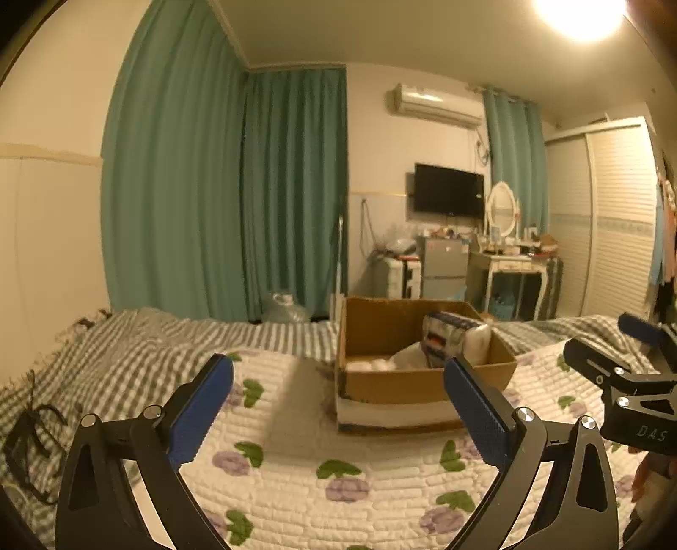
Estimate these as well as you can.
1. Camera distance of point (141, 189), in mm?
Approximately 760 millimetres.
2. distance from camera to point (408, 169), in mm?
Approximately 1976 millimetres.
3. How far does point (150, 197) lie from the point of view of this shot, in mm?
Approximately 826 millimetres.
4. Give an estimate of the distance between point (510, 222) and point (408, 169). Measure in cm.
Approximately 110.4 centimetres.
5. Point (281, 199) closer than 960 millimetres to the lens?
No.
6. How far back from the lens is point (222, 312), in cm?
Approximately 162.3 centimetres.
